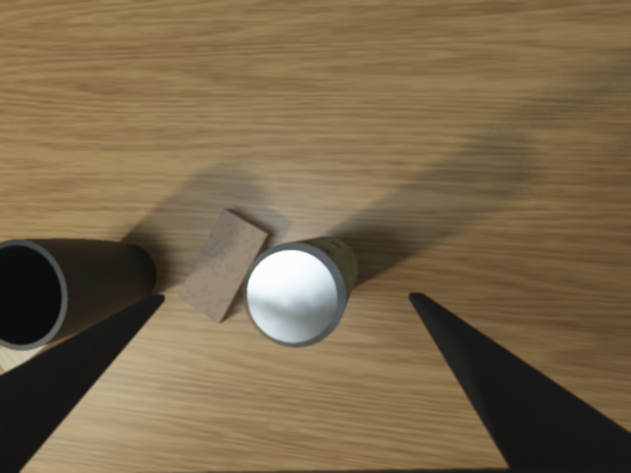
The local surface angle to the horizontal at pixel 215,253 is 0 deg.
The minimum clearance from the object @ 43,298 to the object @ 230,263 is 0.030 m.
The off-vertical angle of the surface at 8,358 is 90 deg.
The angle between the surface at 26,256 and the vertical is 1 deg.
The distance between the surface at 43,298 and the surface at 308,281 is 0.238 m.
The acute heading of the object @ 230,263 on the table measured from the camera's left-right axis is 61 deg.
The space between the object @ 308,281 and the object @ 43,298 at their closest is 0.124 m.
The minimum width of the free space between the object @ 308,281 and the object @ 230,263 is 0.028 m.
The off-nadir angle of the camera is 9 deg.
